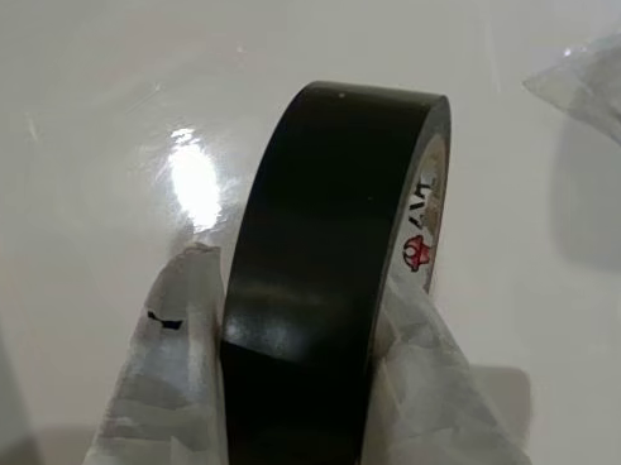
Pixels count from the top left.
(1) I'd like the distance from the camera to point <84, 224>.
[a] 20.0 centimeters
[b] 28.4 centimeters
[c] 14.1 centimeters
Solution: [b]
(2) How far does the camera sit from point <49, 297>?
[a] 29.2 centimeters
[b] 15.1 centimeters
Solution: [a]
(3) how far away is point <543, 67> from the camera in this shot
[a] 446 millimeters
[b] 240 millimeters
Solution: [b]
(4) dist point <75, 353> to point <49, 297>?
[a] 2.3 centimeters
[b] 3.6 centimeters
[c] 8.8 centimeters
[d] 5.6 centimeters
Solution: [a]
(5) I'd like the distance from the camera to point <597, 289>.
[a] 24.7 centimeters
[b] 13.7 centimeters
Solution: [a]
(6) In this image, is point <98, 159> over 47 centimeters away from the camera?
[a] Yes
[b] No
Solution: [b]
